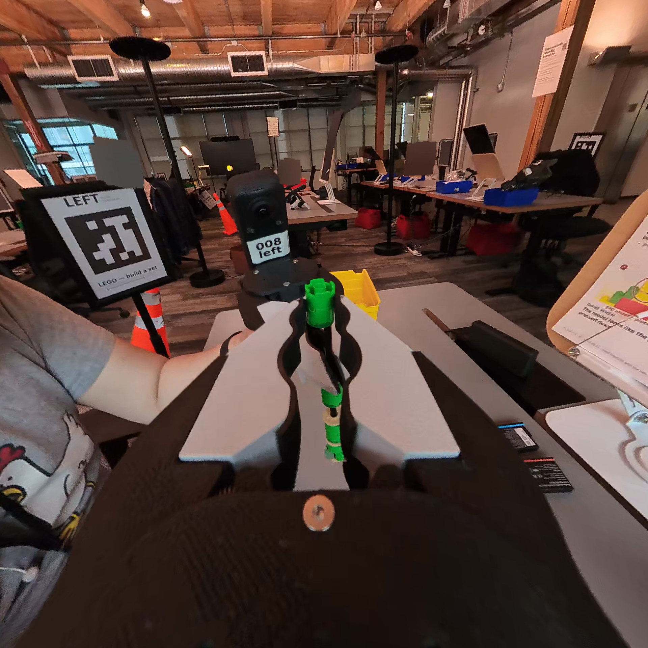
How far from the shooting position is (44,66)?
451.9 centimetres

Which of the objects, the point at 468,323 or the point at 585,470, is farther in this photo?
the point at 468,323

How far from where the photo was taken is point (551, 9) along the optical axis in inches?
168.42

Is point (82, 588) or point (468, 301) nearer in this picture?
point (82, 588)

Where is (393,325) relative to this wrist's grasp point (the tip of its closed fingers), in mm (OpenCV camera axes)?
(180, 16, 543)

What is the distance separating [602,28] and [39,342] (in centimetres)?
722.9

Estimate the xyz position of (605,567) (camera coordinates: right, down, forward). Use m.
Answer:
(0.284, 0.246, 0.275)

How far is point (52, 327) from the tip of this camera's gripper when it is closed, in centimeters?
38.3

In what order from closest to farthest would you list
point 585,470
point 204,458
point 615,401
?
point 204,458, point 585,470, point 615,401

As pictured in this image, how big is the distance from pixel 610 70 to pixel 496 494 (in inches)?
289.10

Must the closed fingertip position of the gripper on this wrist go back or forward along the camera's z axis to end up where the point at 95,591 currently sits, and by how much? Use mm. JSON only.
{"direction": "back", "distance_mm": 111}

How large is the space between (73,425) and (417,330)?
0.653 m

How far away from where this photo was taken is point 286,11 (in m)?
4.887

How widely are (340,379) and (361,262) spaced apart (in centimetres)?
325.7

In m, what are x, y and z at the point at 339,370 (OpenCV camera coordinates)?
(0.010, 0.029, 0.171)

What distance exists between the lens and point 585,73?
425.8 centimetres

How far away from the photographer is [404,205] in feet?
13.270

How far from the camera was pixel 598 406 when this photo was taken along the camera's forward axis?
1.432ft

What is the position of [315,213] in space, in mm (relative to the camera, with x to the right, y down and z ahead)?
(-60, -740, 1819)

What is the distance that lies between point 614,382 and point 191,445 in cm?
43.2

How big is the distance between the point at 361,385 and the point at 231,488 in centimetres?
4.3

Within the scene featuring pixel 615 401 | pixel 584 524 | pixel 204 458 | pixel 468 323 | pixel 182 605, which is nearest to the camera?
pixel 182 605

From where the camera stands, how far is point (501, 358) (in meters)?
0.530

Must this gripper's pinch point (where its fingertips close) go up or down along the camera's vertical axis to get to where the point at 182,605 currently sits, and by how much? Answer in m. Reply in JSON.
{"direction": "down", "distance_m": 0.055}

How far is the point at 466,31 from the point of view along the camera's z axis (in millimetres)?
4620

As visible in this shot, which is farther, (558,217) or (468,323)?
(558,217)

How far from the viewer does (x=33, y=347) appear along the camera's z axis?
32.2 centimetres
